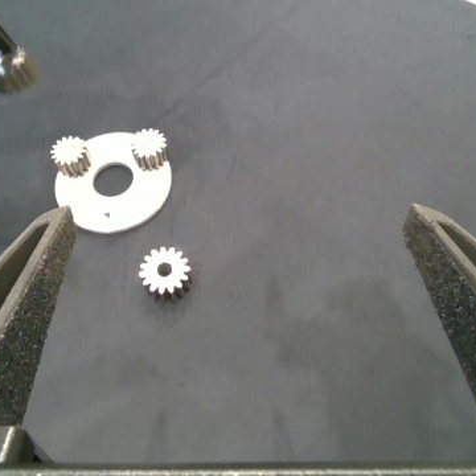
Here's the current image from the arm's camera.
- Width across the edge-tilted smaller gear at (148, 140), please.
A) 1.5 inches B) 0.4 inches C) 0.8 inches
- A
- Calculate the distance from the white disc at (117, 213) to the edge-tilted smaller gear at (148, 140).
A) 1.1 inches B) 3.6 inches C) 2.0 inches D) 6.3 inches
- B
